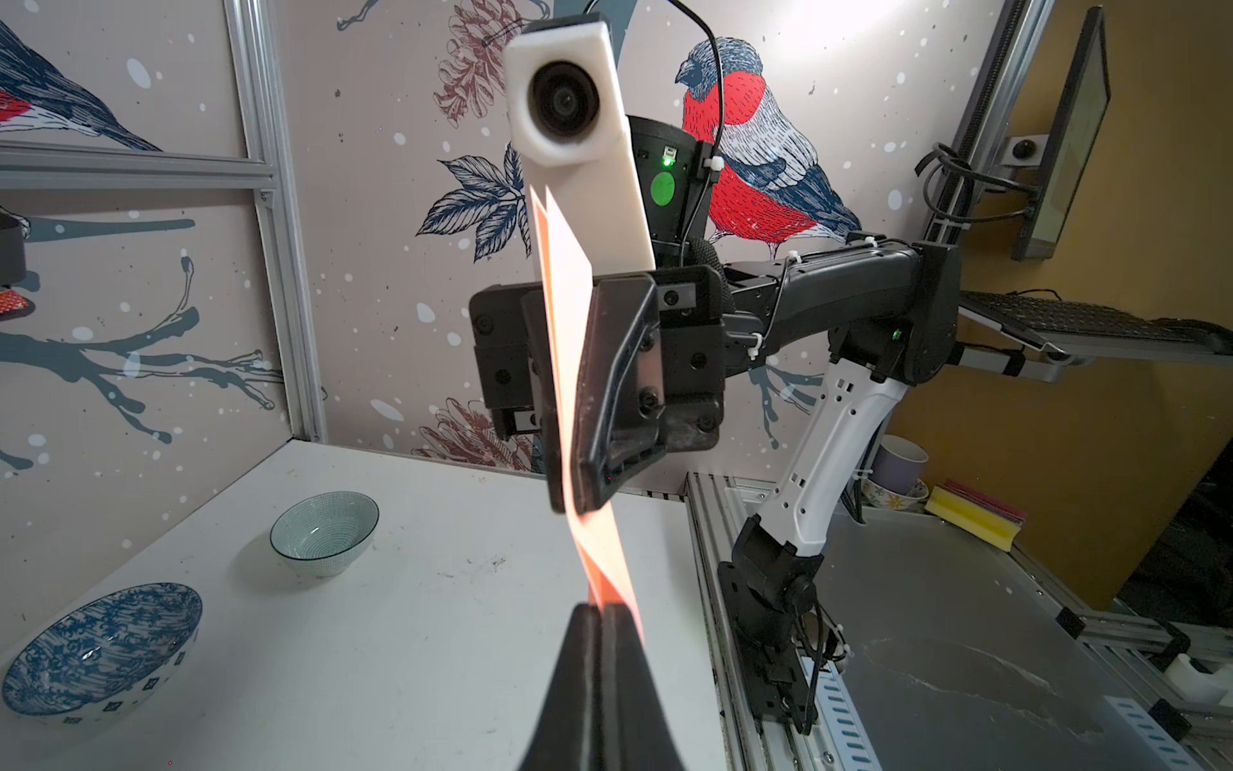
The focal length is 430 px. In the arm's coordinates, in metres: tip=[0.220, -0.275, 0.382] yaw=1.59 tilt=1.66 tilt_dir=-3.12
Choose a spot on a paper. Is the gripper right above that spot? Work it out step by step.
Paper: at (562, 261)
Spot straight below the gripper: (609, 621)
Offset right in the picture ≈ -0.018 m
Offset up in the picture ≈ 0.043 m
Picture right, in the arm's axes = (cos(yaw), sin(yaw)) = (cos(1.59), sin(1.59)) = (-0.019, 1.000)
Picture up, in the arm's axes = (-sin(yaw), cos(yaw)) = (-1.000, -0.019)
Move = offset right · picture right + offset up · picture up = -0.018 · (-0.019, 1.000) + 0.043 · (-1.000, -0.019) = (-0.043, -0.019) m
New position = tip + move = (0.220, -0.275) + (-0.043, -0.019) = (0.177, -0.294) m
Length of the move = √((-0.043)² + (-0.019)²) = 0.047 m
Lined up (within 0.02 m)? 0.047 ≥ 0.02, so no
